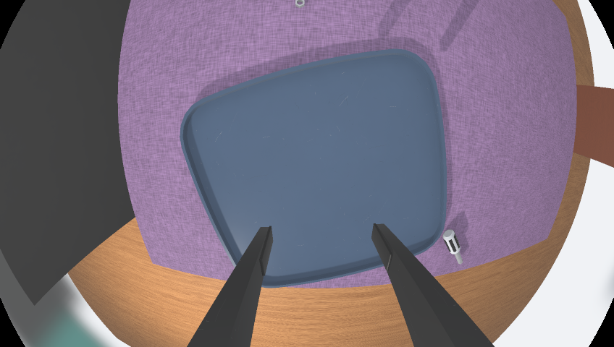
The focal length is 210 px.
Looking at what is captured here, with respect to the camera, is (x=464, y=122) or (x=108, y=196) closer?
(x=464, y=122)

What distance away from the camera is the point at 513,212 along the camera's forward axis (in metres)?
0.25

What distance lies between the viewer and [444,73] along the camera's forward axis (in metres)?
0.19

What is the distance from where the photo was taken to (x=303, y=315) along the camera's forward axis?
1312 millimetres

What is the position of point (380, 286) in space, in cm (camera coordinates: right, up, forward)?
(51.0, -78.6, 121.8)

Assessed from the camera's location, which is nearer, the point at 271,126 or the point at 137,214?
the point at 271,126

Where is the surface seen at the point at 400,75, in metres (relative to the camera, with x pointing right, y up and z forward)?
(0.102, 0.107, 0.191)

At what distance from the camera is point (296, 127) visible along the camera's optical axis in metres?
0.21

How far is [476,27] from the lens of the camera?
0.16 metres

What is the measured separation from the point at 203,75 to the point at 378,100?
19.6cm

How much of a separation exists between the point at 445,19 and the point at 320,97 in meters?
0.20

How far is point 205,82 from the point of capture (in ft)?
0.65

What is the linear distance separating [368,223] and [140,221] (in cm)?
35.0

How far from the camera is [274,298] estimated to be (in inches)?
49.22

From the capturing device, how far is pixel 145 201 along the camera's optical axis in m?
0.24

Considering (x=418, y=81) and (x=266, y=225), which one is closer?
(x=418, y=81)

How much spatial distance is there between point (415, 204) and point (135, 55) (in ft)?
1.41
